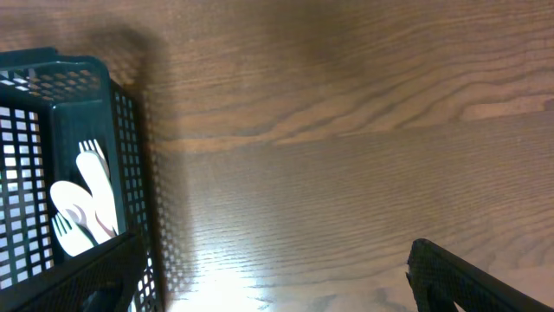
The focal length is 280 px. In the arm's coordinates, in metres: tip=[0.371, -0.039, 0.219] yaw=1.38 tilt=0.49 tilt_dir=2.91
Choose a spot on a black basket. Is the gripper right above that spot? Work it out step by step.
Black basket: pixel (66, 107)
Where the gripper would land: (271, 198)
Gap right in the image ≈ -0.235 m
Gap up in the image ≈ 0.103 m
Image right, in the arm's axes = (cos(yaw), sin(yaw)) = (cos(1.38), sin(1.38)) = (0.190, 0.982)
Image up, in the arm's axes = (-sin(yaw), cos(yaw)) = (-0.982, 0.190)
Move = gap right × image right + gap up × image up = -0.235 × (0.190, 0.982) + 0.103 × (-0.982, 0.190) = (-0.146, -0.211) m
Goal = tip + move = (0.371, -0.039) + (-0.146, -0.211) = (0.225, -0.250) m
Length of the move = √((-0.146)² + (-0.211)²) = 0.257 m
Lined up (within 0.02 m)? 0.257 ≥ 0.02, so no
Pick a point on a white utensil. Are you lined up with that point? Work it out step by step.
White utensil: pixel (75, 243)
Where the gripper would land: (271, 198)
Gap right in the image ≈ -0.203 m
Gap up in the image ≈ -0.044 m
Image right, in the arm's axes = (cos(yaw), sin(yaw)) = (cos(1.38), sin(1.38)) = (0.190, 0.982)
Image up, in the arm's axes = (-sin(yaw), cos(yaw)) = (-0.982, 0.190)
Move = gap right × image right + gap up × image up = -0.203 × (0.190, 0.982) + (-0.044) × (-0.982, 0.190) = (0.005, -0.208) m
Goal = tip + move = (0.371, -0.039) + (0.005, -0.208) = (0.376, -0.247) m
Length of the move = √(0.005² + (-0.208)²) = 0.208 m
Lined up (within 0.02 m)? 0.208 ≥ 0.02, so no
